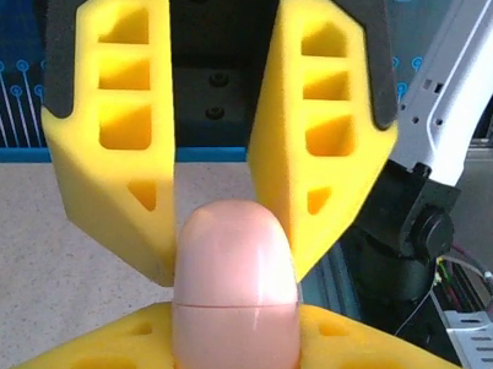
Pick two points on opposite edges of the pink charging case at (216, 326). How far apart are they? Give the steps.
Actual size ~ 1.8 cm
Edge pixels: (173, 326), (298, 326)
Size in the image = 298 - 173 = 125 px
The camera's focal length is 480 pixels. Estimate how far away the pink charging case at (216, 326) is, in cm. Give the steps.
Distance from the camera = focal length * actual size / size in the image = 480 * 1.8 / 125 = 6.9 cm
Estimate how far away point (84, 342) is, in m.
0.072
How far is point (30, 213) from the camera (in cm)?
59.3
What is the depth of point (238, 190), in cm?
63.0
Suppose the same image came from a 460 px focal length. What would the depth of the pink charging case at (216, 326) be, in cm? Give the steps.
Distance from the camera = focal length * actual size / size in the image = 460 * 1.8 / 125 = 6.6 cm
